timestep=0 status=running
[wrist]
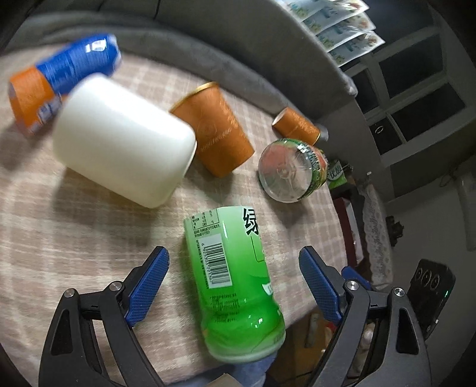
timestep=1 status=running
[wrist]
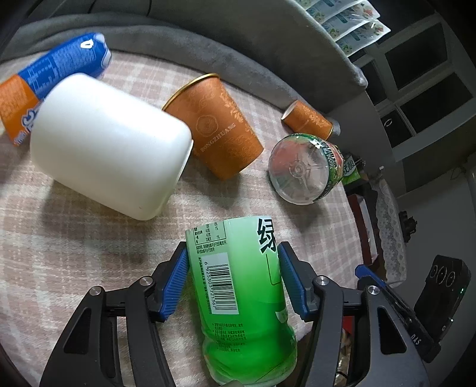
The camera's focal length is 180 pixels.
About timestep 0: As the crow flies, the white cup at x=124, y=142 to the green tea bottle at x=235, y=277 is 106mm.
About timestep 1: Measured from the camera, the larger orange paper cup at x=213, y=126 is 134mm away.
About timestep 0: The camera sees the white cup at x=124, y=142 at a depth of 87mm.
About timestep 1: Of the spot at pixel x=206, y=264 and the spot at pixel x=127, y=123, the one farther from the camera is the spot at pixel x=206, y=264.
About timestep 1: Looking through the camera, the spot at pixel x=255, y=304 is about 85mm away.
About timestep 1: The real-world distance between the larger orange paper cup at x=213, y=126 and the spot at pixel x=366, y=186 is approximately 999mm.
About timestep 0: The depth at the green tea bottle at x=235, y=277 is 111mm.
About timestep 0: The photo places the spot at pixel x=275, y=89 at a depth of 317mm.
